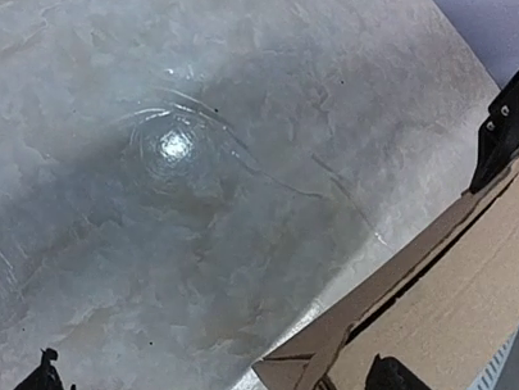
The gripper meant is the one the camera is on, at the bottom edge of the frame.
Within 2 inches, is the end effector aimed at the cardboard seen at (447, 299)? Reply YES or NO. NO
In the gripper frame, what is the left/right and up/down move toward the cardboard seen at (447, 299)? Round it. 3 inches right, 1 inch down
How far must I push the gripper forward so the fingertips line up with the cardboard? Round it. 2 inches
